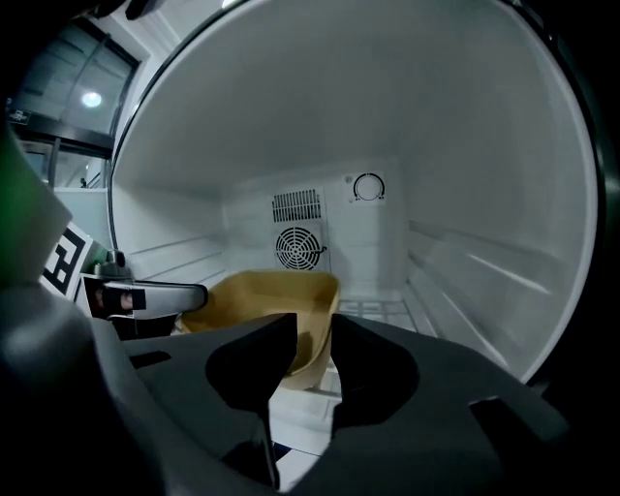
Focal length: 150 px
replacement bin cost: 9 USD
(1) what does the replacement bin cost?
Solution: The replacement bin costs 9 USD.
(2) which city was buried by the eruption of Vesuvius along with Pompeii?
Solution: Herculaneum was buried along with Pompeii in 79 AD.
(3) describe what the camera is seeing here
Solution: A dark gripper is reaching into a white, fridge-like compartment with a yellowish open bin inside and vents on the back wall.
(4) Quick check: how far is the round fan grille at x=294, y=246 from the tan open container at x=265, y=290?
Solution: 9.2 centimetres
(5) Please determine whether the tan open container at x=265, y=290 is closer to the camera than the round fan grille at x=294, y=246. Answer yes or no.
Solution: Yes
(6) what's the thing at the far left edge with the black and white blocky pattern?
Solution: It looks like a printed square marker, partly cut off from view.
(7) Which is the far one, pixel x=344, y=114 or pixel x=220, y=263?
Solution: Pixel x=220, y=263
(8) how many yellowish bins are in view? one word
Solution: One
